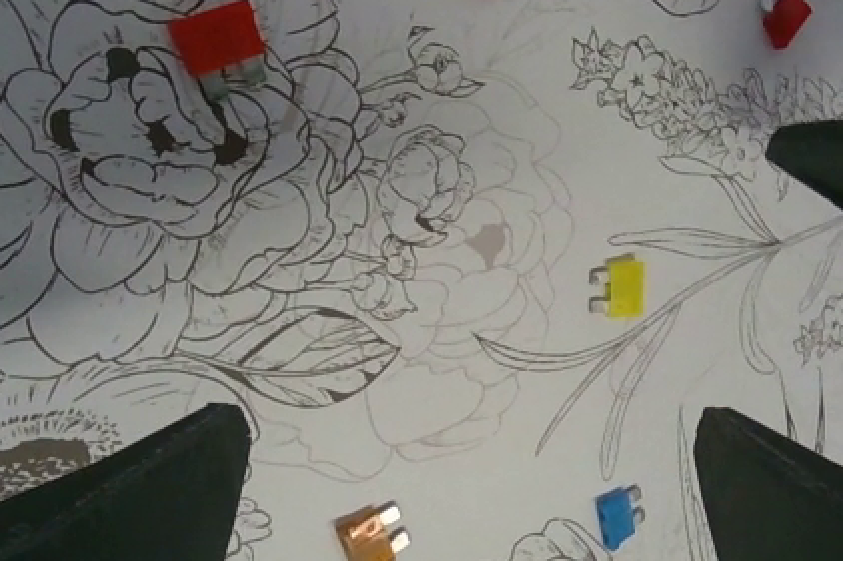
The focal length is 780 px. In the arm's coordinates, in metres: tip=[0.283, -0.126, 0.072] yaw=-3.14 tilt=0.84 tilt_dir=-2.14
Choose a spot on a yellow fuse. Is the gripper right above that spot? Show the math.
Yellow fuse: at (620, 274)
Going straight down, the gripper lands at: (319, 351)
Offset right in the picture ≈ 0.101 m
Offset up in the picture ≈ 0.014 m
Picture right, in the arm's axes = (cos(yaw), sin(yaw)) = (cos(-3.14), sin(-3.14)) = (-1.000, -0.002)
Picture up, in the arm's axes = (-sin(yaw), cos(yaw)) = (0.002, -1.000)
Move = offset right · picture right + offset up · picture up = 0.101 · (-1.000, -0.002) + 0.014 · (0.002, -1.000) = (-0.101, -0.014) m
Target = tip + move = (0.283, -0.126) + (-0.101, -0.014) = (0.182, -0.140) m
Length of the move = √((-0.101)² + (-0.014)²) = 0.102 m
Lined up (within 0.02 m)? 0.102 ≥ 0.02, so no
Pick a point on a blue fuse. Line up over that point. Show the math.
Blue fuse: at (620, 510)
Going straight down, the gripper lands at: (319, 351)
Offset right in the picture ≈ 0.107 m
Offset up in the picture ≈ -0.070 m
Picture right, in the arm's axes = (cos(yaw), sin(yaw)) = (cos(-3.14), sin(-3.14)) = (-1.000, -0.002)
Picture up, in the arm's axes = (-sin(yaw), cos(yaw)) = (0.002, -1.000)
Move = offset right · picture right + offset up · picture up = 0.107 · (-1.000, -0.002) + (-0.070) · (0.002, -1.000) = (-0.107, 0.070) m
Target = tip + move = (0.283, -0.126) + (-0.107, 0.070) = (0.176, -0.056) m
Length of the move = √((-0.107)² + 0.070²) = 0.128 m
Lined up before moving (within 0.02 m)? 0.128 ≥ 0.02, so no
